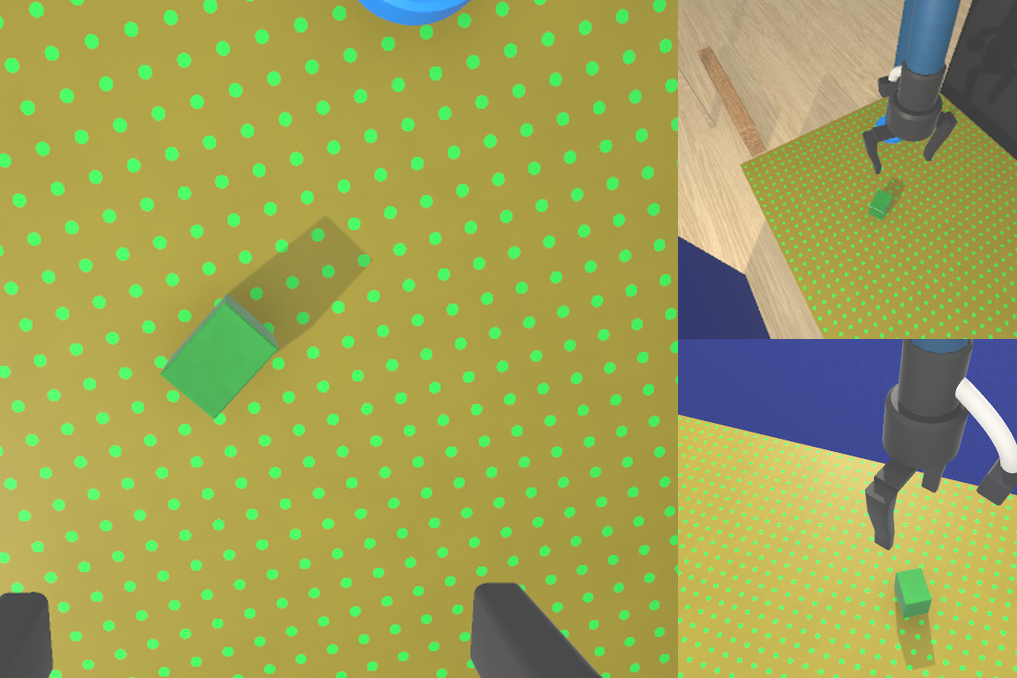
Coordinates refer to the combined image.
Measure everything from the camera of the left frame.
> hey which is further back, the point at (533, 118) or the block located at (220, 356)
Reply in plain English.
The point at (533, 118) is further away.
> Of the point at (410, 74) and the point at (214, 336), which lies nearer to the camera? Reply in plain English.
The point at (214, 336) is nearer the lens.
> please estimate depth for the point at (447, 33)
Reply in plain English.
I'd estimate 30.2 centimetres.
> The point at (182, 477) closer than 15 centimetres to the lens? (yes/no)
No.
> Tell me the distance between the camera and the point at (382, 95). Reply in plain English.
Somewhere near 30.2 centimetres.
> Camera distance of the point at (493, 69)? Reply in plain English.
Depth: 31.0 centimetres.
